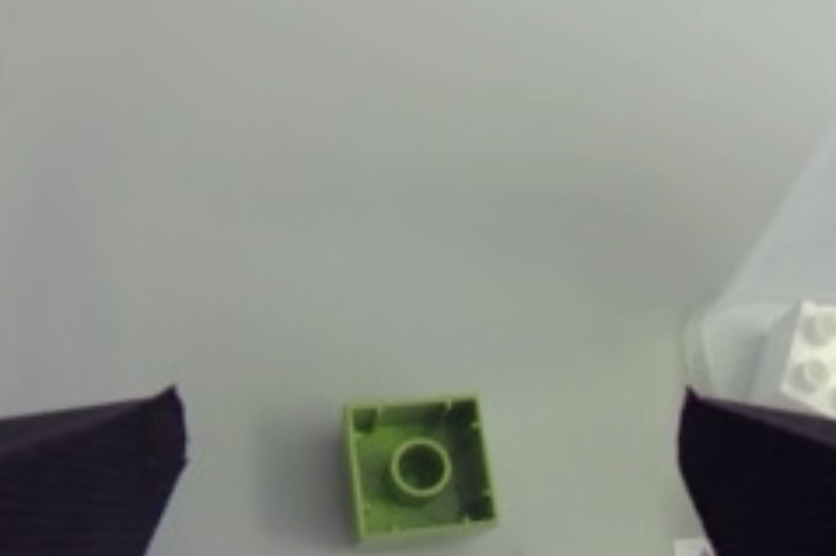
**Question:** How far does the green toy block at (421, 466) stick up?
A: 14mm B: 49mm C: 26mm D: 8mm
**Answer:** C

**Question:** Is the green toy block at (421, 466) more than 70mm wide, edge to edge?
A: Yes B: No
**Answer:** B

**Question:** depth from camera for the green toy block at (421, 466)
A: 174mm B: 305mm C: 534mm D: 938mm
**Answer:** A

